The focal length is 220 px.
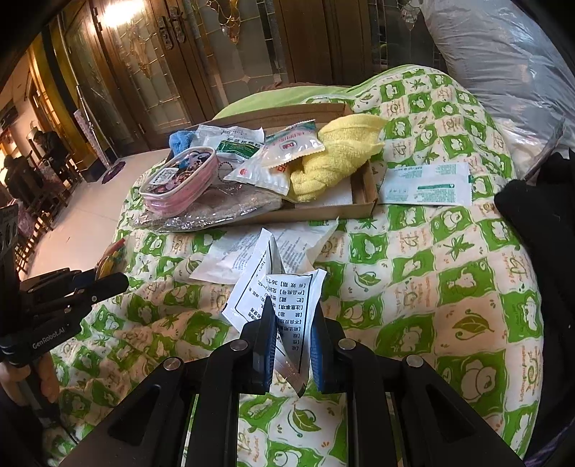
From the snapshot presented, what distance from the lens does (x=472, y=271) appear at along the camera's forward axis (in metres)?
0.15

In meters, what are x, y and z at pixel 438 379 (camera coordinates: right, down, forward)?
(0.048, 0.044, 0.054)

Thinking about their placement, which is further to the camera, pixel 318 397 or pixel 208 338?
pixel 208 338

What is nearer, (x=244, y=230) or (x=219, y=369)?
(x=219, y=369)

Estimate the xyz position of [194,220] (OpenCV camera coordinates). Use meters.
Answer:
(-0.117, -0.032, 0.254)

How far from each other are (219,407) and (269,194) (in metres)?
0.23

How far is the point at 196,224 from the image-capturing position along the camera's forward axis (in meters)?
0.26

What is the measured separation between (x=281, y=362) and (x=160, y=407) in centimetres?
7.0

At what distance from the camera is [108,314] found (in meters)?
0.23

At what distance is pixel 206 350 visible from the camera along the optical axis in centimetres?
22.0

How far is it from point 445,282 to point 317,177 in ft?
0.60

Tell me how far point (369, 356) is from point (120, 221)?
1.592 feet

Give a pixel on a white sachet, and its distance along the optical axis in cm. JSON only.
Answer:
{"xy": [283, 302], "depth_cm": 10.9}

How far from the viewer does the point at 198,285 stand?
0.27 meters

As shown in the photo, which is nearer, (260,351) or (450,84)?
(260,351)

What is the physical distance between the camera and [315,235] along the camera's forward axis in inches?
10.47

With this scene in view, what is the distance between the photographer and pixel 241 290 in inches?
4.94

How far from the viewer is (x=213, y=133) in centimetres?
33.9
